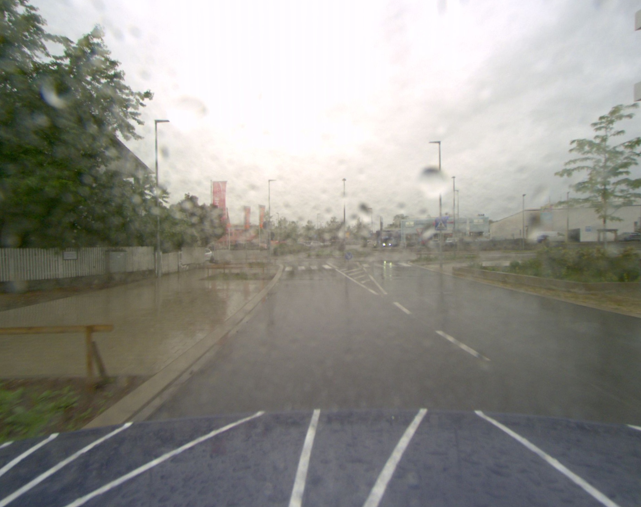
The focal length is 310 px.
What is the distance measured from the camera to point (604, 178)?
11688 millimetres

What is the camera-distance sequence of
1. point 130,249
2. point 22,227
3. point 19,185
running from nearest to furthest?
point 19,185
point 22,227
point 130,249

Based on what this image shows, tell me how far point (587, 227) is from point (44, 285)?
250ft

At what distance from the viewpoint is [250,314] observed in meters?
8.06

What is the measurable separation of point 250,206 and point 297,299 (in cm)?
5466

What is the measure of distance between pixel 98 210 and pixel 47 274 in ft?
10.9

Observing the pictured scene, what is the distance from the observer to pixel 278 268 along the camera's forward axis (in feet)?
82.2

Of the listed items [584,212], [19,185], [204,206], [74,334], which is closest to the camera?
[74,334]

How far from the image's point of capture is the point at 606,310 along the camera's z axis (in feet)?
23.8

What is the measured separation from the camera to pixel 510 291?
10.9m

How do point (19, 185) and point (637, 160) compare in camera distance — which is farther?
point (637, 160)

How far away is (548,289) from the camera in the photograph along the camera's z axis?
32.4ft

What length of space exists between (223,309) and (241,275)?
10207 millimetres

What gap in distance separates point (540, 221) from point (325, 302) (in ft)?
220

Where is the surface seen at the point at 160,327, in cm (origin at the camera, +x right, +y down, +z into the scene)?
(-345, 158, 671)

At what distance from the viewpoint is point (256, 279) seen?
16226 millimetres

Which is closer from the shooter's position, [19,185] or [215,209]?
[19,185]

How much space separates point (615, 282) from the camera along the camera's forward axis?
29.9 ft

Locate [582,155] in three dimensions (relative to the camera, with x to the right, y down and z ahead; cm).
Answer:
(1029, -385, 1247)

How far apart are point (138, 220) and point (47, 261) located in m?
5.46

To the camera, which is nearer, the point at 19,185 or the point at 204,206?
the point at 19,185

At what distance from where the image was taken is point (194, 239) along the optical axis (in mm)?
20755

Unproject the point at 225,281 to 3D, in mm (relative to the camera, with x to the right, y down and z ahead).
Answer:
(-4756, 1403, 15587)
